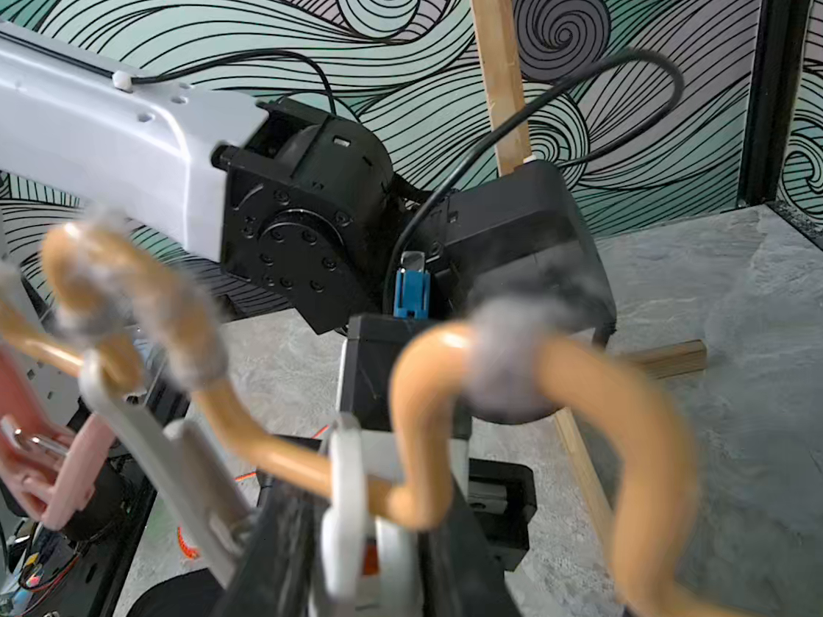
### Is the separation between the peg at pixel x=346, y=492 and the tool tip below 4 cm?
yes

